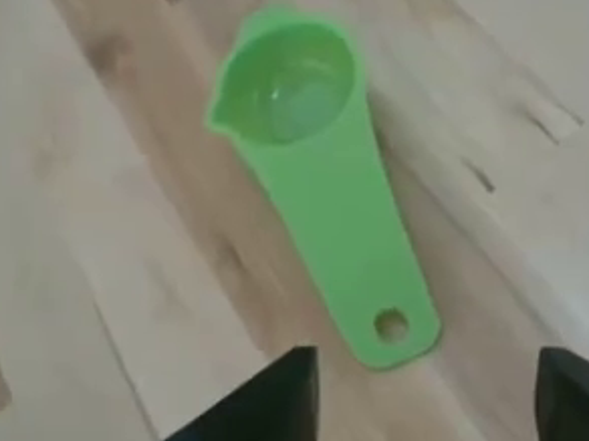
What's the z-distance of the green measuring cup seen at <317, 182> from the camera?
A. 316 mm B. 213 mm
B. 213 mm
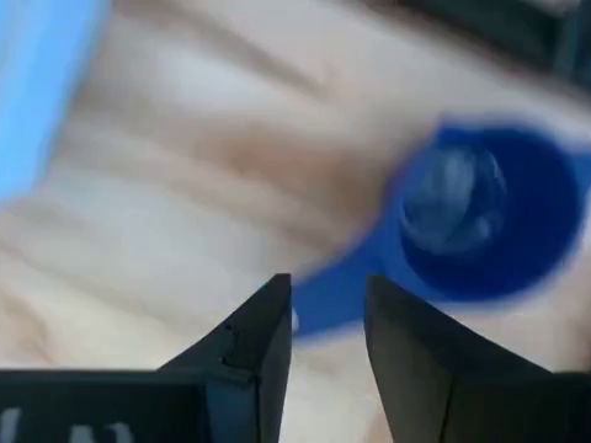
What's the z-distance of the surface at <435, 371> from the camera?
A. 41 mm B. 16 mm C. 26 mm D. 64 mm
D. 64 mm
